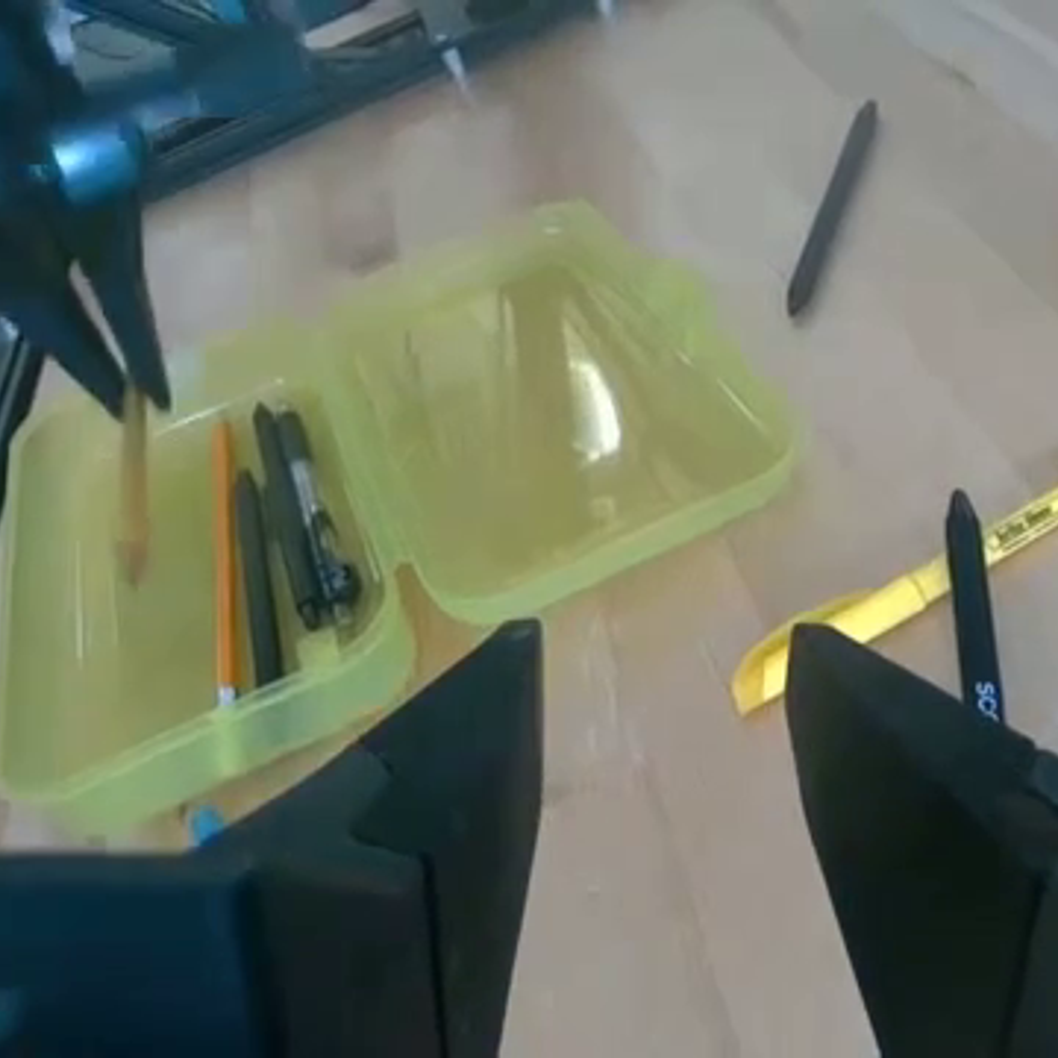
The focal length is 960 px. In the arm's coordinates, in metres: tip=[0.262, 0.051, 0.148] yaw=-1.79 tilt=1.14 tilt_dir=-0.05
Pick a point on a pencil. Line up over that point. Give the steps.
Pencil: pixel (218, 436)
Going straight down, the gripper lands at: (854, 1048)
Offset right in the image ≈ -0.235 m
Offset up in the image ≈ 0.270 m
Image right, in the arm's axes = (cos(yaw), sin(yaw)) = (cos(-1.79), sin(-1.79)) = (-0.217, -0.976)
Image up, in the arm's axes = (-sin(yaw), cos(yaw)) = (0.976, -0.217)
Move = offset right × image right + offset up × image up = -0.235 × (-0.217, -0.976) + 0.270 × (0.976, -0.217) = (0.315, 0.171) m
Goal = tip + move = (0.262, 0.051) + (0.315, 0.171) = (0.577, 0.222) m
Distance to move = √(0.315² + 0.171²) = 0.358 m
Lined up already (within 0.02 m)? 0.358 ≥ 0.02, so no
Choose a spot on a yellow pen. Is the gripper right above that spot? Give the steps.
Yellow pen: pixel (865, 612)
Going straight down, the gripper lands at: (854, 1048)
Offset right in the image ≈ 0.026 m
Offset up in the image ≈ 0.110 m
Image right, in the arm's axes = (cos(yaw), sin(yaw)) = (cos(-1.79), sin(-1.79)) = (-0.217, -0.976)
Image up, in the arm's axes = (-sin(yaw), cos(yaw)) = (0.976, -0.217)
Move = offset right × image right + offset up × image up = 0.026 × (-0.217, -0.976) + 0.110 × (0.976, -0.217) = (0.102, -0.049) m
Goal = tip + move = (0.262, 0.051) + (0.102, -0.049) = (0.364, 0.002) m
Distance to move = √(0.102² + (-0.049)²) = 0.113 m
Lined up (within 0.02 m)? 0.113 ≥ 0.02, so no
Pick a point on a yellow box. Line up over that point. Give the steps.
Yellow box: pixel (533, 401)
Going straight down, the gripper lands at: (854, 1048)
Offset right in the image ≈ -0.084 m
Offset up in the image ≈ 0.251 m
Image right, in the arm's axes = (cos(yaw), sin(yaw)) = (cos(-1.79), sin(-1.79)) = (-0.217, -0.976)
Image up, in the arm's axes = (-sin(yaw), cos(yaw)) = (0.976, -0.217)
Move = offset right × image right + offset up × image up = -0.084 × (-0.217, -0.976) + 0.251 × (0.976, -0.217) = (0.263, 0.028) m
Goal = tip + move = (0.262, 0.051) + (0.263, 0.028) = (0.525, 0.079) m
Distance to move = √(0.263² + 0.028²) = 0.264 m
Lined up already (within 0.02 m)? 0.264 ≥ 0.02, so no
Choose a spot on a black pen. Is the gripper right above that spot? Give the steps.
Black pen: pixel (971, 598)
Going straight down, the gripper lands at: (854, 1048)
Offset right in the image ≈ 0.055 m
Offset up in the image ≈ 0.107 m
Image right, in the arm's axes = (cos(yaw), sin(yaw)) = (cos(-1.79), sin(-1.79)) = (-0.217, -0.976)
Image up, in the arm's axes = (-sin(yaw), cos(yaw)) = (0.976, -0.217)
Move = offset right × image right + offset up × image up = 0.055 × (-0.217, -0.976) + 0.107 × (0.976, -0.217) = (0.092, -0.077) m
Goal = tip + move = (0.262, 0.051) + (0.092, -0.077) = (0.354, -0.026) m
Distance to move = √(0.092² + (-0.077)²) = 0.120 m
Lined up (within 0.02 m)? 0.120 ≥ 0.02, so no
